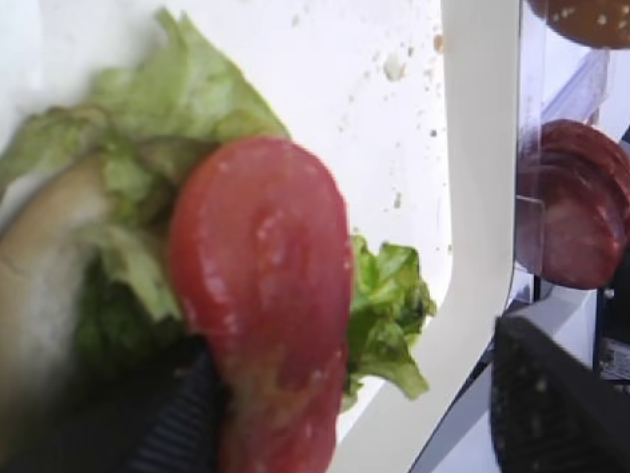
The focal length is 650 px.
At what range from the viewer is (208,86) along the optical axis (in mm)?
117

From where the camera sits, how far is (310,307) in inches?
4.80

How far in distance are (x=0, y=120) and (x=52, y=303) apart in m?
0.03

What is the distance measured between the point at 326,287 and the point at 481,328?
16.8 centimetres

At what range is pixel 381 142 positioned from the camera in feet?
0.67

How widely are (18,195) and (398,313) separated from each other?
0.10 metres

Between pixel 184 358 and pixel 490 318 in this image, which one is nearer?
pixel 184 358

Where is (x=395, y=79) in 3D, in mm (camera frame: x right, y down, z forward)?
(25, -49, 201)

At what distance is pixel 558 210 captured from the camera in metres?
0.26

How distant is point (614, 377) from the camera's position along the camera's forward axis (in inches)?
18.72

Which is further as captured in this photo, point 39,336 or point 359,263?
point 359,263

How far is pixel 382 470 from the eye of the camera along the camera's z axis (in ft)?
0.77

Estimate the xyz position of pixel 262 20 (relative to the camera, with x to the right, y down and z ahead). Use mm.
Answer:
(-12, -49, 149)

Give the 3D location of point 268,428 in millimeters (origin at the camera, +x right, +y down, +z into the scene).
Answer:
(-8, 34, 120)

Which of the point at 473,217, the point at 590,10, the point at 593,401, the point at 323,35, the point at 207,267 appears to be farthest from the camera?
the point at 473,217

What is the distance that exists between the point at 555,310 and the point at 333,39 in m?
0.32

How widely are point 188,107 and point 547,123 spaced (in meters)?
0.21

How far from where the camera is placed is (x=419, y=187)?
0.772 ft

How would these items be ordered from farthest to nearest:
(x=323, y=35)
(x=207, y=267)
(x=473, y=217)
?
1. (x=473, y=217)
2. (x=323, y=35)
3. (x=207, y=267)

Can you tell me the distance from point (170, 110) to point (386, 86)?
99 millimetres

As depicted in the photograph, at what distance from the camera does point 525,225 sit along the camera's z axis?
26.8 centimetres

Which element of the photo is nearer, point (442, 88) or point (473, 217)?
point (442, 88)

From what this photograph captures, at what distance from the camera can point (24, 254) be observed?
0.11m
